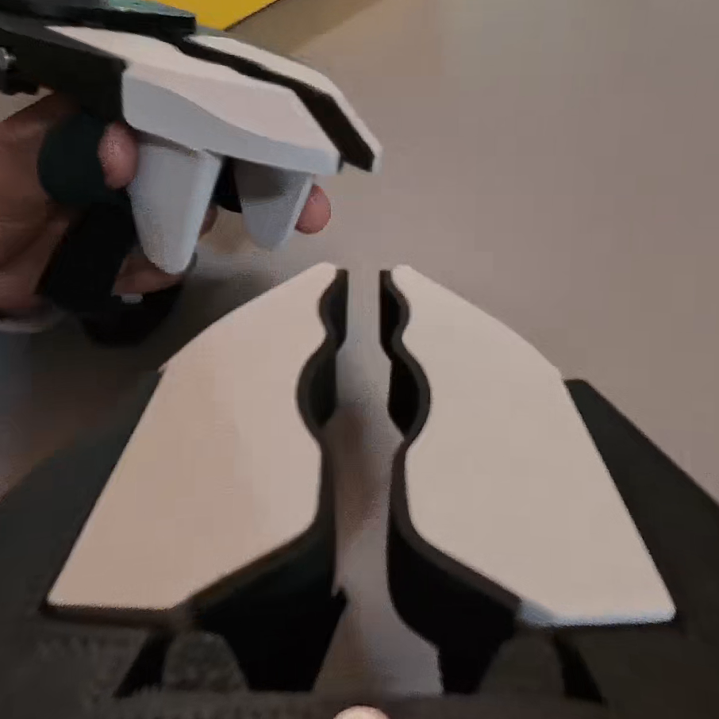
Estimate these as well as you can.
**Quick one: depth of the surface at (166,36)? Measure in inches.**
approx. 8.0 inches

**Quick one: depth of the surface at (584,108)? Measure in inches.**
approx. 11.8 inches

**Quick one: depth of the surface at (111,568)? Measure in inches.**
approx. 2.8 inches

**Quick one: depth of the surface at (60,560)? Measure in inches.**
approx. 2.8 inches

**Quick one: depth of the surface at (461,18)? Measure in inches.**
approx. 14.8 inches

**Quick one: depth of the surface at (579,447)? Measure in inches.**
approx. 3.4 inches

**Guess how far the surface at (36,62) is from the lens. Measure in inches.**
approx. 6.2 inches

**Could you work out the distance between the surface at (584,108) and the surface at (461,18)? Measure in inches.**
approx. 4.9 inches

